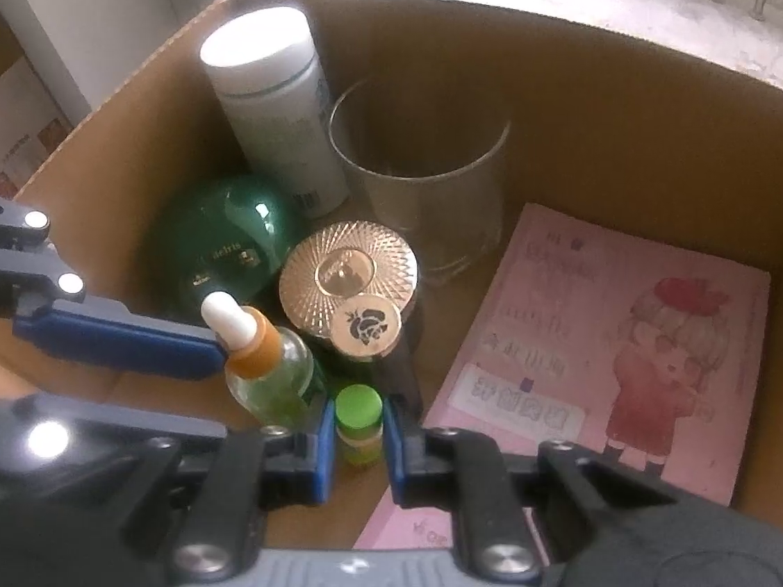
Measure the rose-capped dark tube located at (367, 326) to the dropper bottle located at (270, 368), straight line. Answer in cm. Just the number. 3.6
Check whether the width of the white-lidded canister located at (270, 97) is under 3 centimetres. no
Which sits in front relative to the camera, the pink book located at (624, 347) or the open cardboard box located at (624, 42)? open cardboard box
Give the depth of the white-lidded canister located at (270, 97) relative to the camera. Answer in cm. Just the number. 21.9
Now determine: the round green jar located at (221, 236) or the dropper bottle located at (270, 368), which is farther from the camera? round green jar
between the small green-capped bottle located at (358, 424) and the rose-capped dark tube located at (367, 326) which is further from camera rose-capped dark tube
